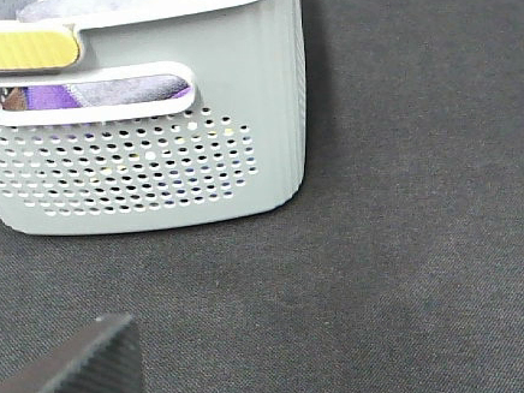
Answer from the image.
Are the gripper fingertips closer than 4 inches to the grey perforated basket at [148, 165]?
no
